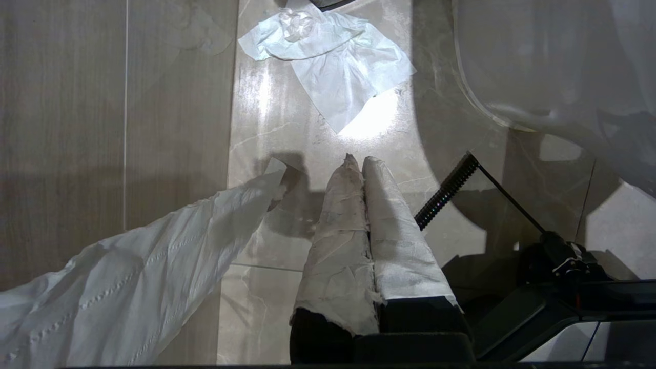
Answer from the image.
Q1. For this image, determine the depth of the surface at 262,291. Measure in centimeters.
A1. 58.8 centimeters

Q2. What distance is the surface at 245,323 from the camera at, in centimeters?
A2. 59.8 centimeters

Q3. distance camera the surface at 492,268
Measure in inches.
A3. 22.9 inches

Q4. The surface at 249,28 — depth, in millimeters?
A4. 516 millimeters

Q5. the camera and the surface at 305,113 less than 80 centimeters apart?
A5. yes

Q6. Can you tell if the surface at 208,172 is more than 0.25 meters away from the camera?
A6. yes

